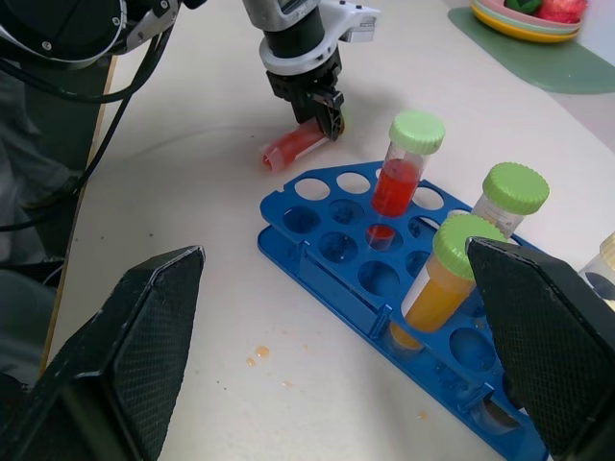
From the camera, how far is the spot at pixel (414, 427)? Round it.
23cm
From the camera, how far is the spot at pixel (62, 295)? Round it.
27cm
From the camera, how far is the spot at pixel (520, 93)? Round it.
53cm
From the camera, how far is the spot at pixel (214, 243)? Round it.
31cm
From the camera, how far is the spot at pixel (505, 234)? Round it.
22cm
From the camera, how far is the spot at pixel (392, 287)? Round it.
25cm
